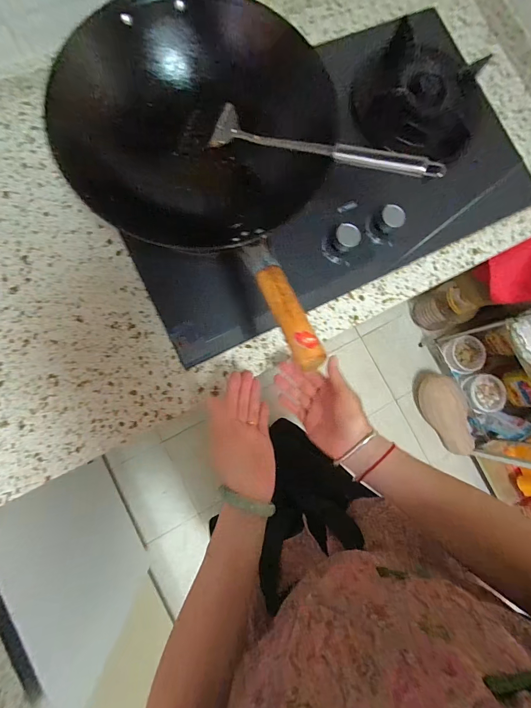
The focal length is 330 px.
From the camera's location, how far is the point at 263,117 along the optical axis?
1.508 ft

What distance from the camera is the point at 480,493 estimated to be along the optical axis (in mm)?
335

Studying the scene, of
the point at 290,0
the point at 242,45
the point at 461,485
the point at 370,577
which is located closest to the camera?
the point at 370,577

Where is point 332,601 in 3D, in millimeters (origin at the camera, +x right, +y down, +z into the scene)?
(51, 187, 252)

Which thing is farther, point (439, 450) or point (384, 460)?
point (439, 450)

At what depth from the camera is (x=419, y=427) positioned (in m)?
1.361

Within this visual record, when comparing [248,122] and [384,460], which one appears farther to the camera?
[248,122]

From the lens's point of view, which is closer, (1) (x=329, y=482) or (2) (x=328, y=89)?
(2) (x=328, y=89)

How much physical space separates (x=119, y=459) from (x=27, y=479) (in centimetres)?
78.3

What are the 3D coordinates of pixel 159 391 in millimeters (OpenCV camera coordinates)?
(-165, 59, 518)

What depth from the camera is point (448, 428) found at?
50.29 inches

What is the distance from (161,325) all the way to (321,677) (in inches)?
17.83

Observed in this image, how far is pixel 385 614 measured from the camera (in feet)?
0.736

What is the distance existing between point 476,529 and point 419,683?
0.194 metres

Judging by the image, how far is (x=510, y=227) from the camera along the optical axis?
24.75 inches

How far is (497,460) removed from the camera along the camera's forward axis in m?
1.262

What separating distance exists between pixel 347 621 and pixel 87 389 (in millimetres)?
449

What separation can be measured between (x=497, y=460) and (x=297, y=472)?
41.77 inches

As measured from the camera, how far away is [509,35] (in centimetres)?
65.7

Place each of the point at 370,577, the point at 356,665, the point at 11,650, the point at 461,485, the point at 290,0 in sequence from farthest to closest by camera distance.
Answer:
the point at 290,0, the point at 11,650, the point at 461,485, the point at 370,577, the point at 356,665

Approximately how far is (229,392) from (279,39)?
1.493ft

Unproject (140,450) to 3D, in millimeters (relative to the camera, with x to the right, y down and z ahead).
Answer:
(-458, 355, 1221)

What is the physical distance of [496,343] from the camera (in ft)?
4.090
